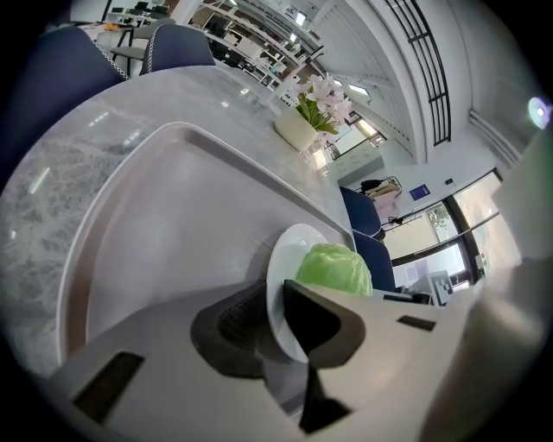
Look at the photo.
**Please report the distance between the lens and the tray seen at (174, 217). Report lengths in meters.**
Depth: 0.087 m.

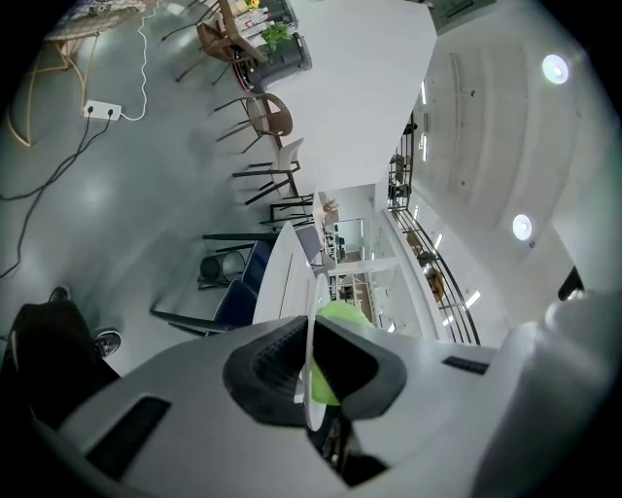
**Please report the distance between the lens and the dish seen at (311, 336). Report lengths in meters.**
Depth: 0.094 m.

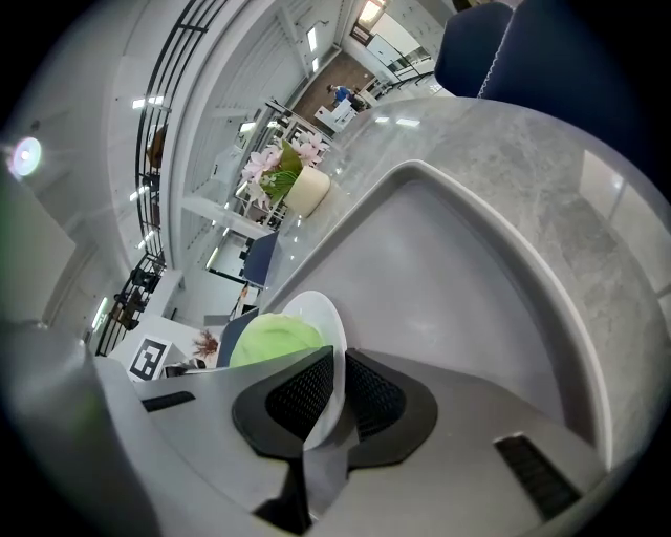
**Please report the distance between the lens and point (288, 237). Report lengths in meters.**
Depth: 0.512 m.

